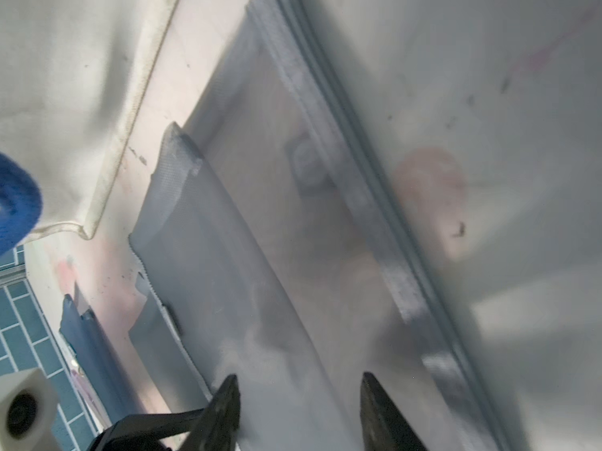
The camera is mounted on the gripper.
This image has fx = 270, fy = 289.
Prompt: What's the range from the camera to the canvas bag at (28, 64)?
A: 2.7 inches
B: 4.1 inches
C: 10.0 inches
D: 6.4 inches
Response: B

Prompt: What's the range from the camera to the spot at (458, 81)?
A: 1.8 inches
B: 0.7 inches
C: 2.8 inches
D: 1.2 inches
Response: C

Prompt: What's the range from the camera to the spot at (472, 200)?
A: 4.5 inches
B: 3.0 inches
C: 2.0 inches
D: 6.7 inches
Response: B

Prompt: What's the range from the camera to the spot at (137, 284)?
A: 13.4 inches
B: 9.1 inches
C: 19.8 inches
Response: B

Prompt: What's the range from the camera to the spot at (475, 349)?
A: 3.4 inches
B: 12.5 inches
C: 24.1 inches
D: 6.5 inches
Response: A

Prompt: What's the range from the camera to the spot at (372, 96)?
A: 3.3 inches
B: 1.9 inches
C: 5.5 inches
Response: A

